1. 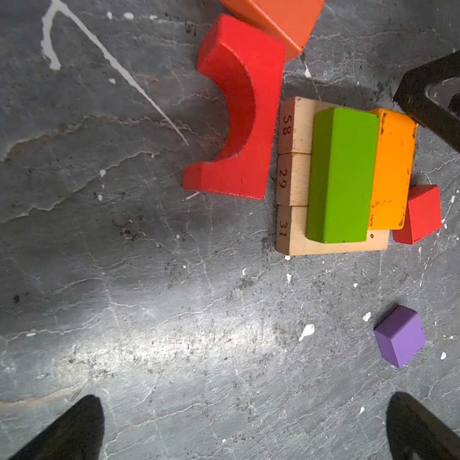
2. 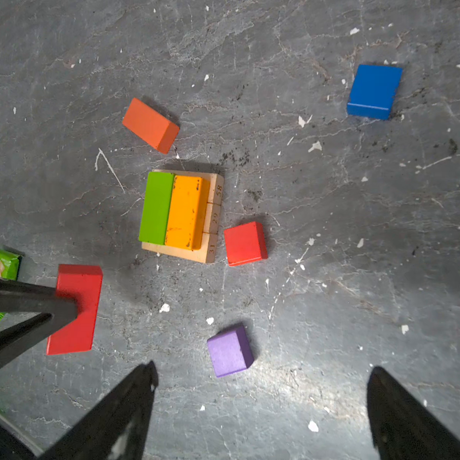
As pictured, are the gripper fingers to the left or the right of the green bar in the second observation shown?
right
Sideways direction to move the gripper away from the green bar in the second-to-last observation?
left
